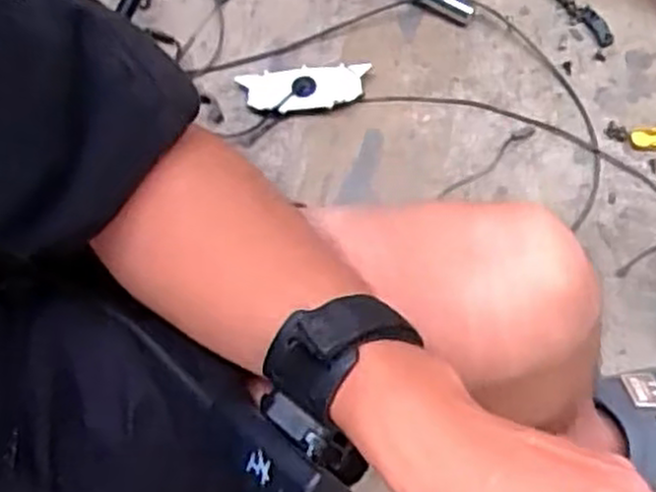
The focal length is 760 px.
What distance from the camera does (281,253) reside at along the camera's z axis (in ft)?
1.14

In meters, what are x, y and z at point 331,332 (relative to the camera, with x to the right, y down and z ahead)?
(0.003, 0.033, 0.312)

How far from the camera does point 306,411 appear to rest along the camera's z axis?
0.34m

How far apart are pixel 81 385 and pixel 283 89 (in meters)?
0.51

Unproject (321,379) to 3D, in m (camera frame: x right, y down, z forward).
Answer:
(-0.001, 0.053, 0.320)

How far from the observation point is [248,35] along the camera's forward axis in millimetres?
910

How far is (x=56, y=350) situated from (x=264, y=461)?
5.90 inches

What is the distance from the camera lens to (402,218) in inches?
15.12

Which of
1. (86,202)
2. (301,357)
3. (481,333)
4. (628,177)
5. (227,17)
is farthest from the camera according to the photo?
(227,17)

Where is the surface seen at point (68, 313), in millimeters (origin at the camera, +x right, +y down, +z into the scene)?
(-128, 32, 425)

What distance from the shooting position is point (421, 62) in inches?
34.11

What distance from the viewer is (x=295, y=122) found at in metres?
0.87

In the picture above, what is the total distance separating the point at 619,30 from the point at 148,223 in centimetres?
69.8

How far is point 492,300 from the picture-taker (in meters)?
0.35

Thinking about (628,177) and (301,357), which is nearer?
(301,357)

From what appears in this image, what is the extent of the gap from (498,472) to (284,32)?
71.2 centimetres

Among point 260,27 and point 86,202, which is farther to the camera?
point 260,27

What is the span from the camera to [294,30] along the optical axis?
0.90 m

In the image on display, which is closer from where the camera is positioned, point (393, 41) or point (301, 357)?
point (301, 357)

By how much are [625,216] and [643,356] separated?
0.502 feet

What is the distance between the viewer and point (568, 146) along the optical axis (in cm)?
83.1

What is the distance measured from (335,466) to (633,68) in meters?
0.69

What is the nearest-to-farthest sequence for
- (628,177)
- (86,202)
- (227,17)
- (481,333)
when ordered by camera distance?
(481,333) < (86,202) < (628,177) < (227,17)
